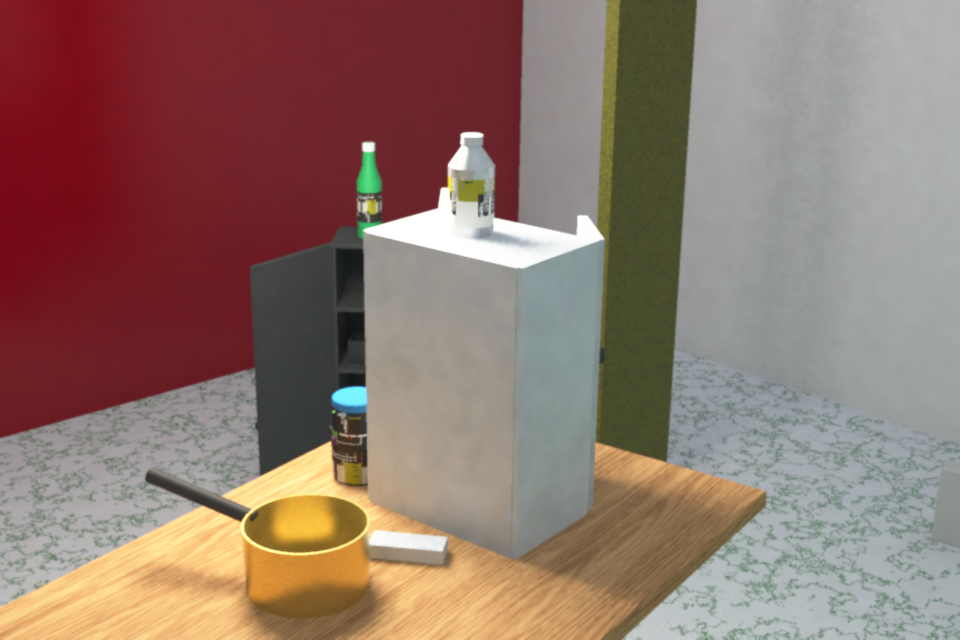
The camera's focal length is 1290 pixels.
Given the point at (849, 478) and the pot at (294, 532), return the one farther from the camera. Use a full sentence.
Between the point at (849, 478) and the pot at (294, 532), the one lying at greater depth is the point at (849, 478).

What is the distance between the camera and the point at (182, 165) in centimeters? Use a full sentence.
In camera coordinates, the point at (182, 165) has a depth of 421 cm.

Is the point at (603, 309) nearer than 700 cm to the camera or not? Yes or no?
Yes

Quick sanity check: the bottle at (471, 190) more than 390 cm out from the camera? Yes or no?
No

Could you check if the jar at (349, 436) is closer to the camera than 300 cm? Yes or no?
Yes

what is the distance from camera to the point at (219, 218) minus the distance to the block at (408, 547)
Answer in centimeters. Use a full sentence.
How much farther the point at (219, 218) is than the block at (408, 547) from the camera: 255 cm.

